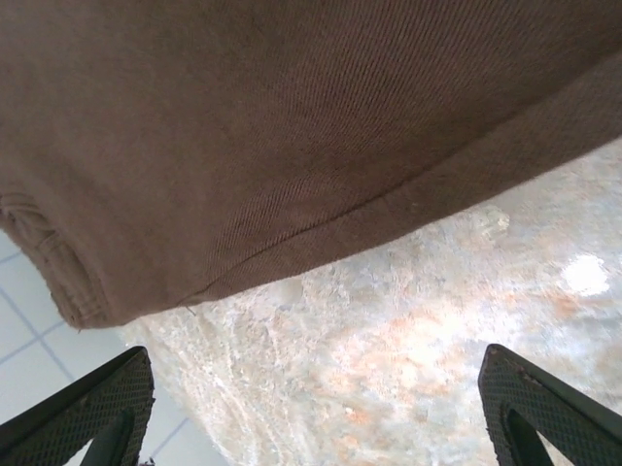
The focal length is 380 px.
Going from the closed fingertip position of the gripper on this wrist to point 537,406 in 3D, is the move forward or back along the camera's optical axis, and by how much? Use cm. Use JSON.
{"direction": "back", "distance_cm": 2.5}

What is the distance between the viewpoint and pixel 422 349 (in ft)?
0.51

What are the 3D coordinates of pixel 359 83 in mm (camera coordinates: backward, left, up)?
(-119, -15, 48)

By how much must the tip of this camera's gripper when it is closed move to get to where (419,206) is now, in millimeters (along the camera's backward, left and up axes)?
(-30, -35, 43)

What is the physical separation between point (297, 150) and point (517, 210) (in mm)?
75

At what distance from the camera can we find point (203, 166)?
6.52 inches

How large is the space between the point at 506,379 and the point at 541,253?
51 millimetres

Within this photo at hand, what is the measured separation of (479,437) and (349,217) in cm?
11.2

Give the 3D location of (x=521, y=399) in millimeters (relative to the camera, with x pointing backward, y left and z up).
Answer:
(-76, -43, -33)

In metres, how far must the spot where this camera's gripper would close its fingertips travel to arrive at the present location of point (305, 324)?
0.09

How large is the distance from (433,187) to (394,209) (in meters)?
0.01

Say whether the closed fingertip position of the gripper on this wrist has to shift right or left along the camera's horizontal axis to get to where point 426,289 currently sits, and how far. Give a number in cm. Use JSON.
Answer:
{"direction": "right", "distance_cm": 4.2}

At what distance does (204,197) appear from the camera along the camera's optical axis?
17.2 cm

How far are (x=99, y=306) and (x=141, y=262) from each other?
68 millimetres

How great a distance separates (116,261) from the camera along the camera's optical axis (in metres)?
0.23

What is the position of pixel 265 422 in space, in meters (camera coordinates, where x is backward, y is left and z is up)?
(-0.241, 0.028, -0.118)

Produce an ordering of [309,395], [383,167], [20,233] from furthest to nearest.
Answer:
[20,233] > [309,395] > [383,167]

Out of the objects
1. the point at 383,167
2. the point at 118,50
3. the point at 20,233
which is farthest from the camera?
the point at 20,233

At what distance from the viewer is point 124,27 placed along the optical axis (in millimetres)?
153

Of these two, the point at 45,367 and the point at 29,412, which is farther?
the point at 45,367

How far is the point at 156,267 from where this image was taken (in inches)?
8.40

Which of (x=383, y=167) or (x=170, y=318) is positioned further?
(x=170, y=318)

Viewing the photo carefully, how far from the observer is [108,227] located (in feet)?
0.73

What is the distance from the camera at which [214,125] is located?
15.4cm

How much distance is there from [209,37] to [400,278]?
0.11 meters

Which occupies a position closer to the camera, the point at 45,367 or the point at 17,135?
the point at 17,135

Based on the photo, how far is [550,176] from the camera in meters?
0.10
